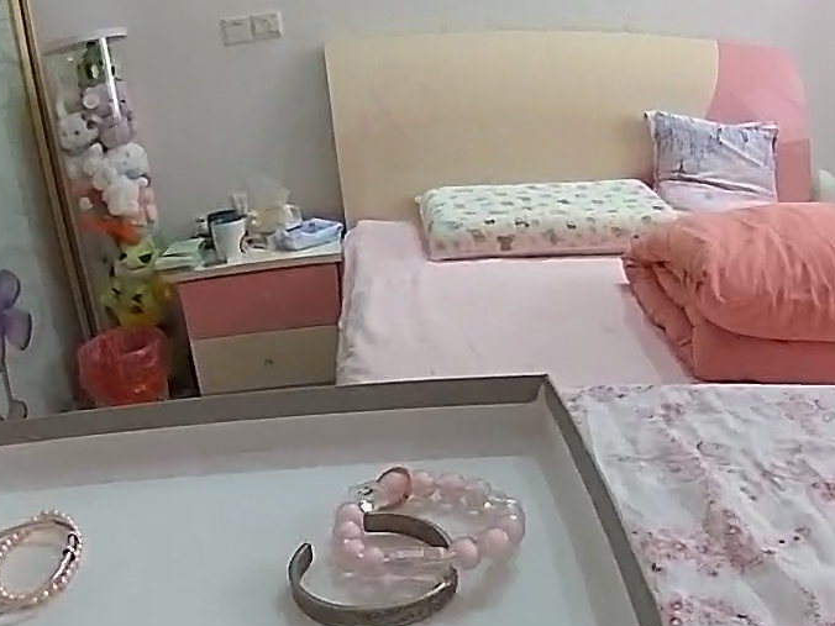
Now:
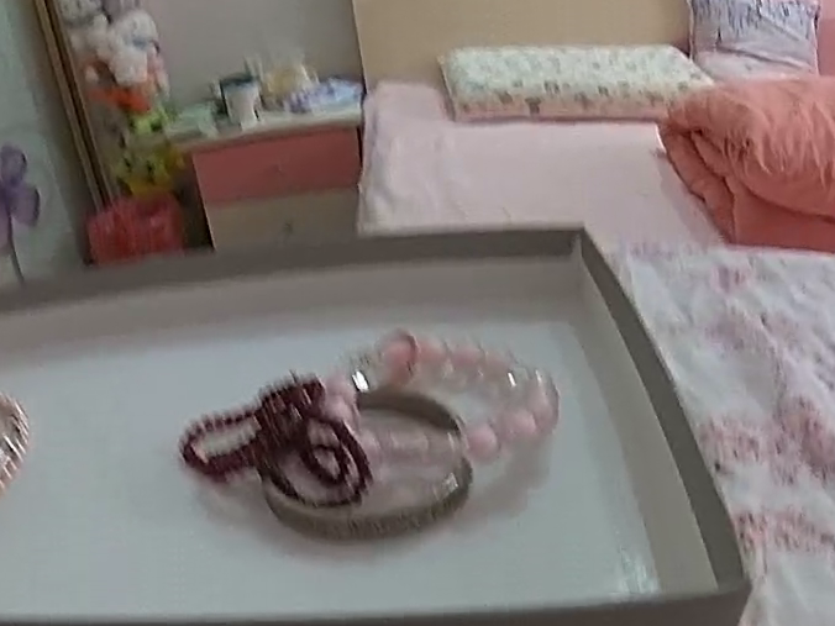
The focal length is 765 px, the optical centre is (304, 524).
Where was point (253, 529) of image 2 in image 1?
[280, 618]
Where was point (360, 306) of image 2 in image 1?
[360, 444]
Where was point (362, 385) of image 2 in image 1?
[367, 510]
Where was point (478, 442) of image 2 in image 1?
[462, 553]
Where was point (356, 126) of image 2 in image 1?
[336, 263]
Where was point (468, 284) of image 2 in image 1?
[450, 425]
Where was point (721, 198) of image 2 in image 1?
[681, 327]
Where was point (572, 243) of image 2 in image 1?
[537, 389]
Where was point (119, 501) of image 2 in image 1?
[169, 600]
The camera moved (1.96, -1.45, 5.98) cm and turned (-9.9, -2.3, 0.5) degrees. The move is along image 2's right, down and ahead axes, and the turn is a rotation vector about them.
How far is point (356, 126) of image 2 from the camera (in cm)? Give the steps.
Same point in image 1: (336, 263)
Lens distortion: too large to triangulate
Depth ~ 171.2 cm
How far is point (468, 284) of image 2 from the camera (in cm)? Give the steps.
Same point in image 1: (450, 425)
Lens distortion: too large to triangulate
Depth ~ 31.1 cm
